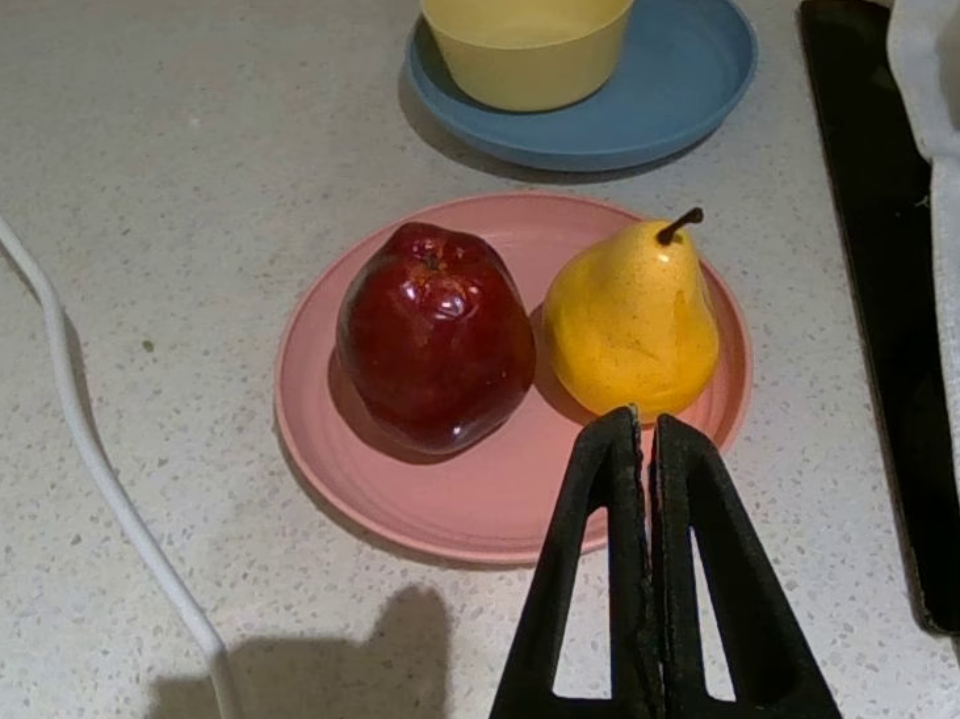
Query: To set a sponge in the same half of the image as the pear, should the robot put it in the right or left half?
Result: right
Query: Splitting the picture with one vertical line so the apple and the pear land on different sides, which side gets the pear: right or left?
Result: right
